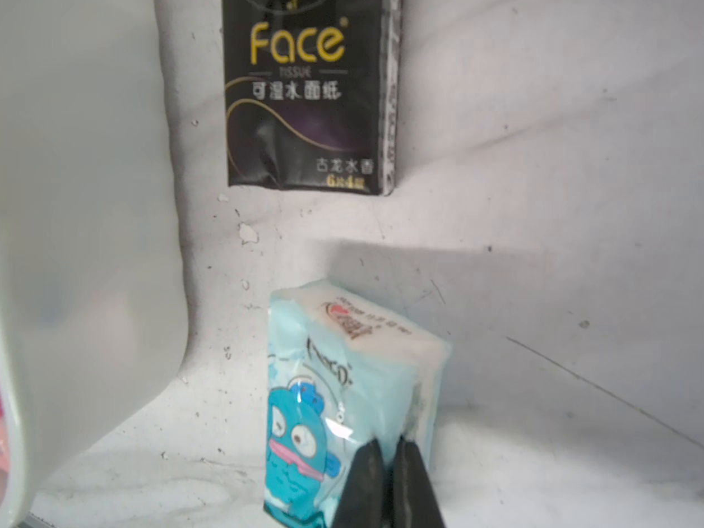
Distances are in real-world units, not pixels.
Operator: Based on this photo, what's the distance between point 450,323 and point 491,200?
Robot: About 1.4 in.
Operator: Find the distance between point 331,455 and point 618,18.
Robot: About 4.8 in.
Operator: Which is the more faraway one, point 450,323 or point 513,69?
Robot: Point 450,323.
Operator: Depth estimate for point 618,18, please.
Robot: About 3.2 in.
